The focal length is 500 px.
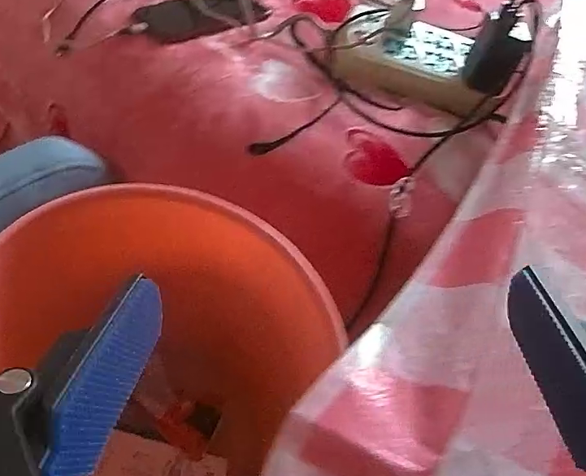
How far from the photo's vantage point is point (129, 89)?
1.296 feet

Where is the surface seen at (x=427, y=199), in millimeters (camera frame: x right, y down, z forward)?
(96, -26, 346)

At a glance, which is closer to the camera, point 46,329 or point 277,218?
point 46,329

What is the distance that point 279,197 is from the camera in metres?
0.347

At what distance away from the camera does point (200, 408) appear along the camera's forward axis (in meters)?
0.363

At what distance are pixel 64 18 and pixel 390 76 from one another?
1.081 feet

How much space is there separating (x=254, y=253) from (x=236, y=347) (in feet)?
0.292

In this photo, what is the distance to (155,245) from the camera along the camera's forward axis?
12.12 inches

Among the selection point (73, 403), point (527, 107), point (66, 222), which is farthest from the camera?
point (527, 107)

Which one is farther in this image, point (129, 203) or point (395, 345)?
point (129, 203)

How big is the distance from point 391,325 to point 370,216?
0.134m

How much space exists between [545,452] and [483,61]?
342mm

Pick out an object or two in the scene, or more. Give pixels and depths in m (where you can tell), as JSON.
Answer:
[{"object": "pale printed carton", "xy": [167, 467]}, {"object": "beige power strip", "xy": [406, 64], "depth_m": 0.425}, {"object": "round salmon-pink plastic basin", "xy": [32, 255], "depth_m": 0.262}]

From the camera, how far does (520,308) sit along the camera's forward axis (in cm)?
10.4

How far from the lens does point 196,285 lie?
1.088 ft

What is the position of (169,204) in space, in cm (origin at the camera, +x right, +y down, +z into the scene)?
(-7.2, -1.8, 28.6)

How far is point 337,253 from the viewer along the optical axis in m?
0.333

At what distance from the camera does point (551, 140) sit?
0.276m
